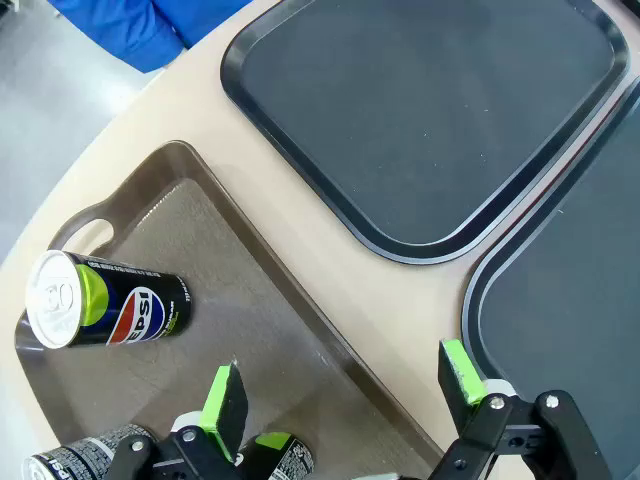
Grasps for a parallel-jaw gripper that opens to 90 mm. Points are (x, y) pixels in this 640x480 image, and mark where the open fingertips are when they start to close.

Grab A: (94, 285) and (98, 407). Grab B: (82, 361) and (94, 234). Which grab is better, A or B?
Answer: B

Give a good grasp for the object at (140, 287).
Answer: [[90, 238], [92, 362]]

